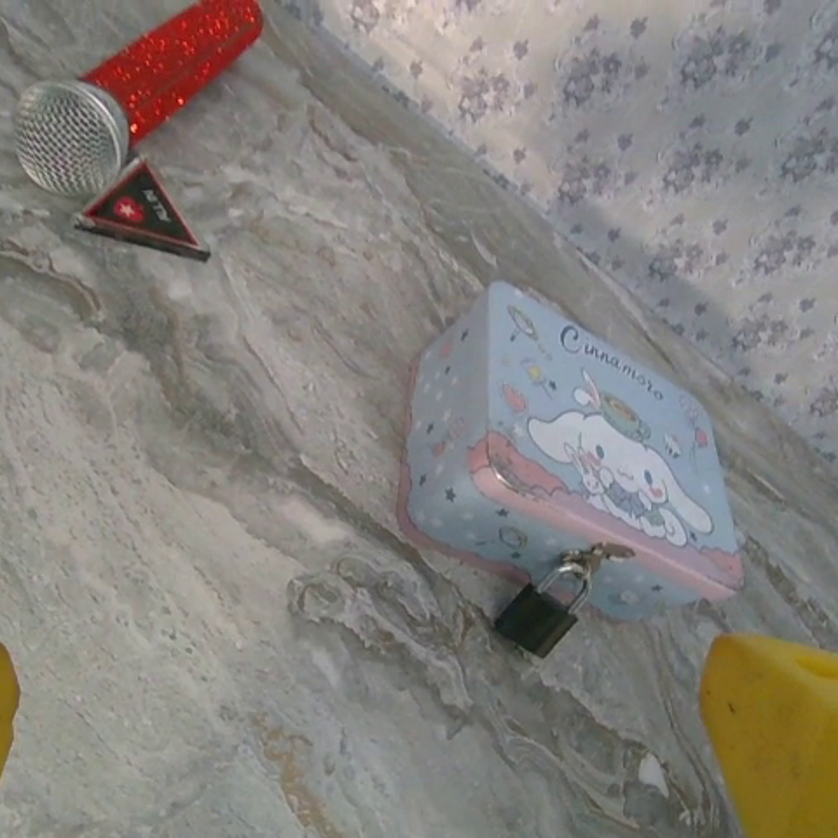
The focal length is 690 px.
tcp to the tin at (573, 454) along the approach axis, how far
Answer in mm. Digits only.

223

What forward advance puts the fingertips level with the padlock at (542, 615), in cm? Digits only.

19.7

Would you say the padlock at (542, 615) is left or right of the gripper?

right

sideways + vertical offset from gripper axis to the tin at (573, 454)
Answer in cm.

right 10.6 and down 8.5

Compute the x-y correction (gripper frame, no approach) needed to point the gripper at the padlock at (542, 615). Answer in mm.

right 94 and down 163

